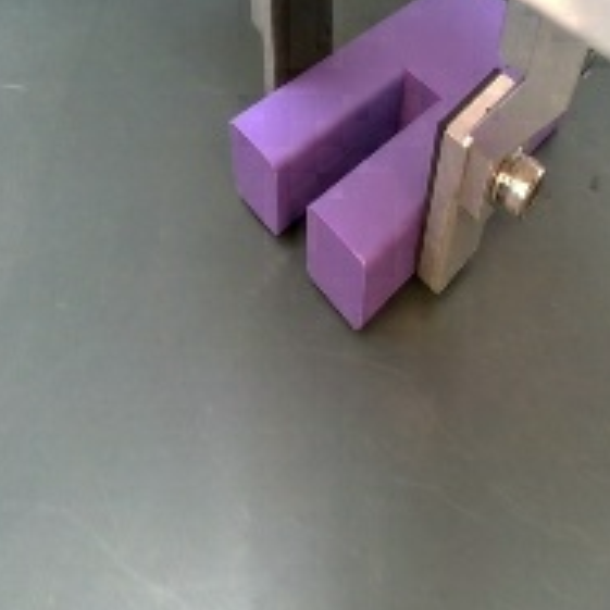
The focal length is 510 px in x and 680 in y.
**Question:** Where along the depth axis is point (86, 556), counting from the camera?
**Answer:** around 10.9 cm

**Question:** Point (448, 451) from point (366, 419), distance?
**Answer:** around 2.0 cm

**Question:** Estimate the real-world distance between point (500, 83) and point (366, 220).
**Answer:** around 3.8 cm

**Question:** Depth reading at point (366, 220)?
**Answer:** around 12.5 cm

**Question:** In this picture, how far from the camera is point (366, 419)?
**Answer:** around 12.2 cm

